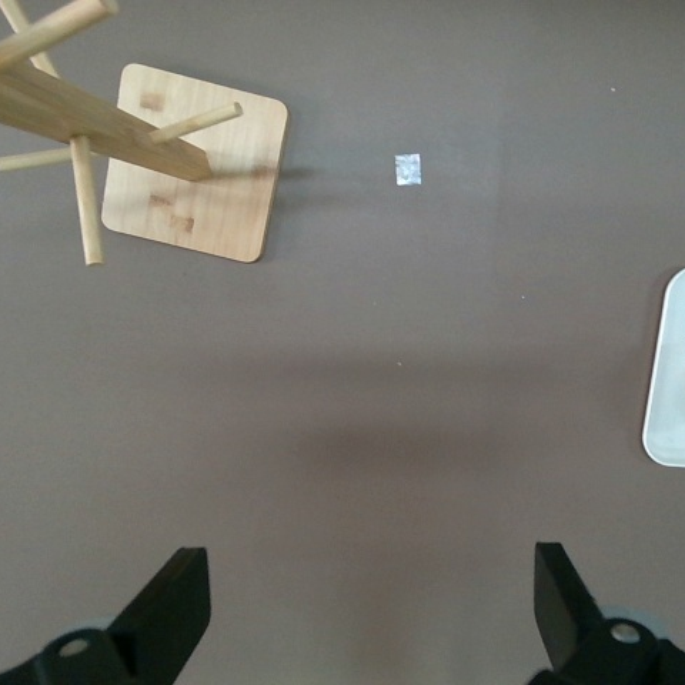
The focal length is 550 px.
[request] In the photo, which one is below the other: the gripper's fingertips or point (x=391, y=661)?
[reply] Point (x=391, y=661).
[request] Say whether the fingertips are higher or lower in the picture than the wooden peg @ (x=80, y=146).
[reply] Lower.
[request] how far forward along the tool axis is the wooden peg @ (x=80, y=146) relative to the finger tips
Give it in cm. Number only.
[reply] 18.6
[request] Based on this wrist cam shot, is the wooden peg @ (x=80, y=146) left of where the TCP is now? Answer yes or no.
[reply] Yes.
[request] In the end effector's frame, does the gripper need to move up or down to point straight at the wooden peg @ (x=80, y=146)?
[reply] up
